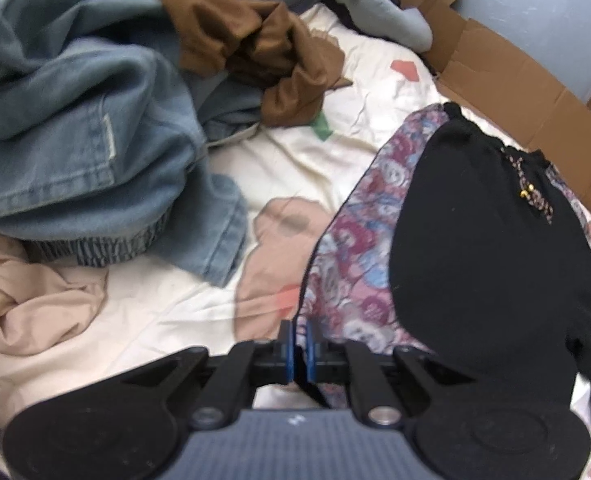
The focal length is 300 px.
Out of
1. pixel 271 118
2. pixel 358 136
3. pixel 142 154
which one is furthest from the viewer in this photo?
pixel 358 136

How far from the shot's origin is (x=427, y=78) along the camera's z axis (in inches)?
19.51

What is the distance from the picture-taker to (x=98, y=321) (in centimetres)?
16.9

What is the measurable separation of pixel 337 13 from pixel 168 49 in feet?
1.477

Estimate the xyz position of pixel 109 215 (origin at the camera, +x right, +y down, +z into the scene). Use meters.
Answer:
(-0.116, -0.016, 0.158)

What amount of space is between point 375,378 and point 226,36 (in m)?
0.266

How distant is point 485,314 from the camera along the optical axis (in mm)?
251

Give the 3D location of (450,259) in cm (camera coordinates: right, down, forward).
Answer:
(16.4, 2.0, 28.4)

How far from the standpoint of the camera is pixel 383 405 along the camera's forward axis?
0.193ft

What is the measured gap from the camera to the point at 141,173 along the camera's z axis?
169 mm

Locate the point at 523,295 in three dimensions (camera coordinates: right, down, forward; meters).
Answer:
(0.274, 0.064, 0.273)

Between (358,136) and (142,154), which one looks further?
(358,136)

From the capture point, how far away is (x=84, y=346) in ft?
0.509

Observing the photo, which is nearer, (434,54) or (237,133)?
(237,133)

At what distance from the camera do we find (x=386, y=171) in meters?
0.314

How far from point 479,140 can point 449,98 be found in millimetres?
286

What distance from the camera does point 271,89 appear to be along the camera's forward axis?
0.289 meters

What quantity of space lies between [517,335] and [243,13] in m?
0.433

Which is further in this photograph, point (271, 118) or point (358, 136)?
point (358, 136)

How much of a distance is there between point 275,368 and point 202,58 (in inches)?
8.61

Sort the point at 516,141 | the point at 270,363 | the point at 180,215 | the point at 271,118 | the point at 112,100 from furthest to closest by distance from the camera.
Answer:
the point at 516,141, the point at 271,118, the point at 180,215, the point at 112,100, the point at 270,363

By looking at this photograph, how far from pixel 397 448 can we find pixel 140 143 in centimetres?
19.5

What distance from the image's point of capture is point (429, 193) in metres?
0.329
